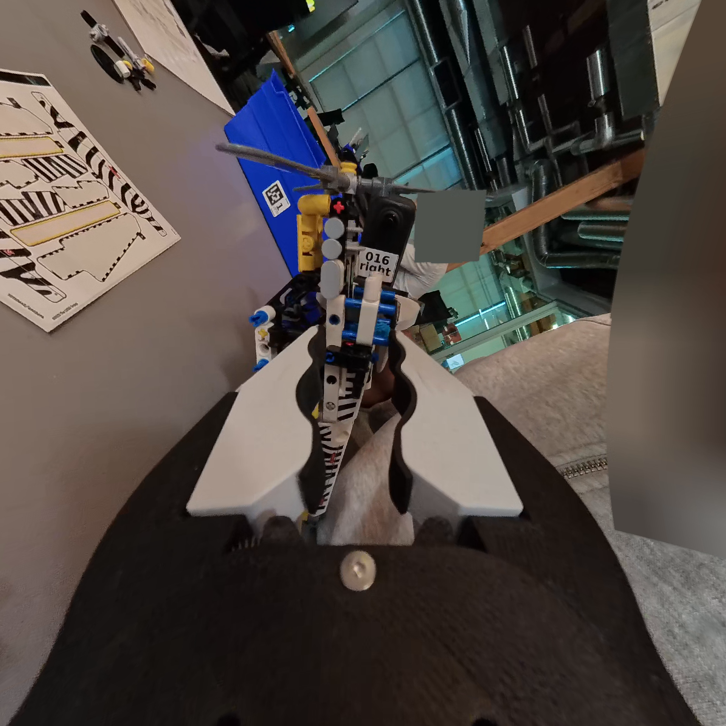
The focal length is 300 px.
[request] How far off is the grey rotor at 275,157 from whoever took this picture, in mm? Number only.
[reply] 140
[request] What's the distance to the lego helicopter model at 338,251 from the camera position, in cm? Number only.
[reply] 13.5
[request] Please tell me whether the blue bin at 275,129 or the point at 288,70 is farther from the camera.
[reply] point at 288,70
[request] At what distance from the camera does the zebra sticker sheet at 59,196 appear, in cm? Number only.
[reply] 16.1
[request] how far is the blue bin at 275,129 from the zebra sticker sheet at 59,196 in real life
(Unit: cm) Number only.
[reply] 34.4
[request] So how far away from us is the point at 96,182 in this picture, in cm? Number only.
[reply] 18.6
